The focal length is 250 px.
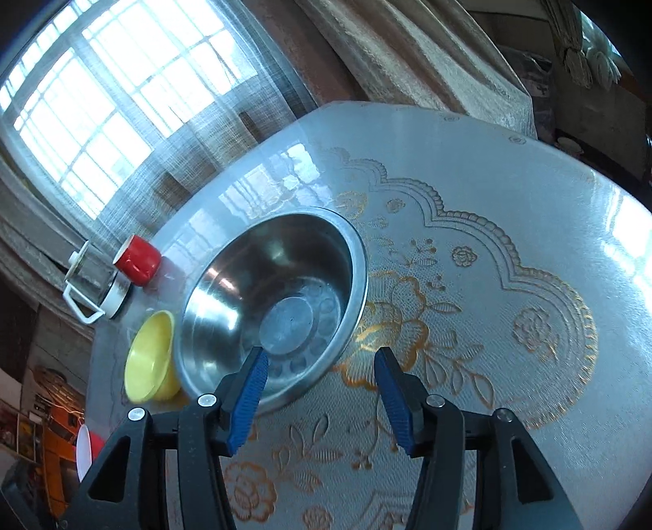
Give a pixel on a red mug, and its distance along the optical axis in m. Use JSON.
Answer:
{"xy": [137, 259], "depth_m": 0.388}

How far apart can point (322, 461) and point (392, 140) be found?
15.22 inches

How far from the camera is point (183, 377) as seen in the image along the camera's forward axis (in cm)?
15.9

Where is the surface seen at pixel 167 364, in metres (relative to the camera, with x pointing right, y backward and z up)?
(-0.148, -0.202, -0.075)

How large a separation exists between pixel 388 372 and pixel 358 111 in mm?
537

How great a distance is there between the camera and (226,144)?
734mm

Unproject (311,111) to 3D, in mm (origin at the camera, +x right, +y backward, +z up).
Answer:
(-32, -754, 639)

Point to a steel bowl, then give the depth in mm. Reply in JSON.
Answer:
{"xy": [278, 293], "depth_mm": 227}

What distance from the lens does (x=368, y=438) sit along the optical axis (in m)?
0.14

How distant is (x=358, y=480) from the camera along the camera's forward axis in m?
0.12

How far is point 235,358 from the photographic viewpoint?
7.94 inches

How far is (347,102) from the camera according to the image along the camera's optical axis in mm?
521

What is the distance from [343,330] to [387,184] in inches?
7.86

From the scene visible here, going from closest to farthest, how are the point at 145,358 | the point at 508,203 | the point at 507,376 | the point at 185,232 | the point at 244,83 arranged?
the point at 507,376 < the point at 508,203 < the point at 145,358 < the point at 185,232 < the point at 244,83

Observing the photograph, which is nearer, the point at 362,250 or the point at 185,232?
the point at 362,250

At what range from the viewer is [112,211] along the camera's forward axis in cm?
67.3

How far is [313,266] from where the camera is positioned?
0.21 metres

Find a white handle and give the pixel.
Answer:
(87, 319)

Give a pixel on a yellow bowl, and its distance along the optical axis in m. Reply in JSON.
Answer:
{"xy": [148, 358], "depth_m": 0.258}

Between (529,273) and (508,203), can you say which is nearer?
(529,273)

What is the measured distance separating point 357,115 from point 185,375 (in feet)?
1.73
